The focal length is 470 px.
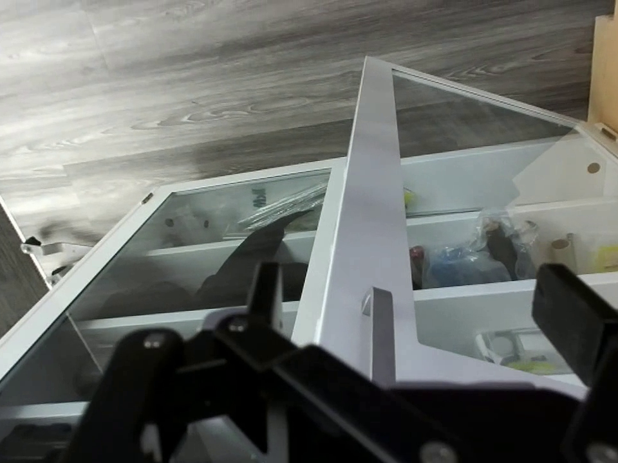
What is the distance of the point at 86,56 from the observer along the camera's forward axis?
4.509 feet

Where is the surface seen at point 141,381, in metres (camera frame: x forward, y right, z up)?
(0.094, -0.033, -0.030)

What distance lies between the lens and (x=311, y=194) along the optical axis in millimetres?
1285

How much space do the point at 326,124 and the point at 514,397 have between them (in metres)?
1.335

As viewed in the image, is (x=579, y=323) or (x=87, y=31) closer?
(x=579, y=323)

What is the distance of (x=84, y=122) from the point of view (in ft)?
4.858

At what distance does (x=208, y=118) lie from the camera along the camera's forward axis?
141.9cm

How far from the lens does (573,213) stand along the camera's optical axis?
3.115 ft

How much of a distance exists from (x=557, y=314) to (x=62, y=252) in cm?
183.8

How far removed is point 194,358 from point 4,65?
1.655 m

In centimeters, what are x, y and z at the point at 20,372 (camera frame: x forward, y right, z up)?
(78.0, -46.8, -23.0)

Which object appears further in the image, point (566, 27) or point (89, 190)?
point (89, 190)

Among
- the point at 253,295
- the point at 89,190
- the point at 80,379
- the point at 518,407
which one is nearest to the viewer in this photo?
the point at 518,407

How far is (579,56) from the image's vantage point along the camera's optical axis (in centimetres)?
120.3

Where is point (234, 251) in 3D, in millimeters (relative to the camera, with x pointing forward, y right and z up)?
(1088, -171, -45)

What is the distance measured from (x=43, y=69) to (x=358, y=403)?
162.4 centimetres

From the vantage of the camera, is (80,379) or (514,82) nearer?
(80,379)

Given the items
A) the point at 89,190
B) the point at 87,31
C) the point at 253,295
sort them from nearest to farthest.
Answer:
the point at 253,295 < the point at 87,31 < the point at 89,190

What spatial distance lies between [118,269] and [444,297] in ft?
2.335

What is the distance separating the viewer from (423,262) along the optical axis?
3.246 feet

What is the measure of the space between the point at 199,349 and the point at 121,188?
1.590 meters

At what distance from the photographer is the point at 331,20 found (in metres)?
1.239

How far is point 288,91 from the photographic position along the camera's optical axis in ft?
4.423
